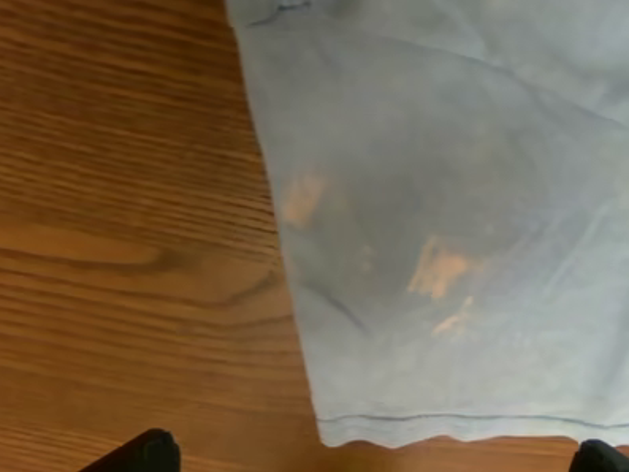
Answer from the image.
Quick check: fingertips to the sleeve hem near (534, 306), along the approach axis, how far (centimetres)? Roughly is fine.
9 cm
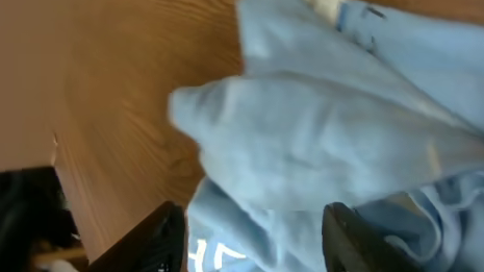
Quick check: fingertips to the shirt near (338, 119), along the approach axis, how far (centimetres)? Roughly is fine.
4 cm
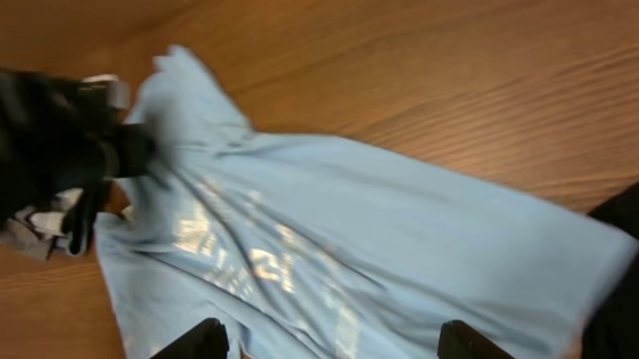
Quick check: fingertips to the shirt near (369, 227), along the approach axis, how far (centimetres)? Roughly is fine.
32 cm
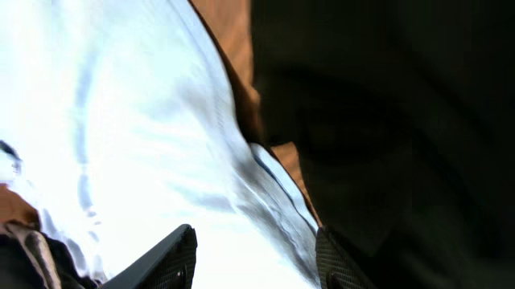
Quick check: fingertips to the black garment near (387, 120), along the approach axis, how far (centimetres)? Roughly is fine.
3 cm
